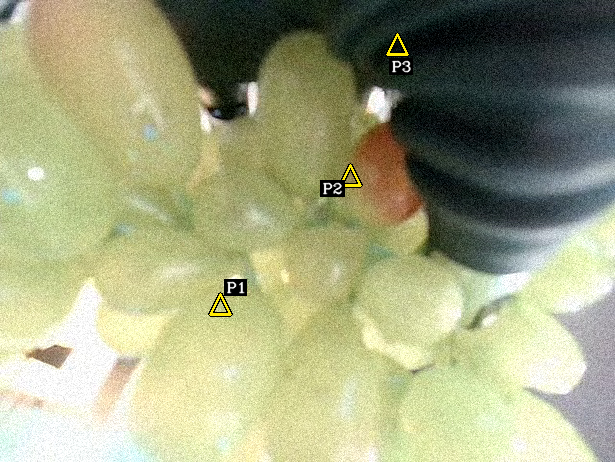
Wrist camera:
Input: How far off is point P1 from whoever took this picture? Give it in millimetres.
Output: 82 mm
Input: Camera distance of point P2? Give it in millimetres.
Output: 80 mm
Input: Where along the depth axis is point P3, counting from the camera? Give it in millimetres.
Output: 50 mm
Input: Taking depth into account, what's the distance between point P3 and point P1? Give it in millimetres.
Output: 70 mm
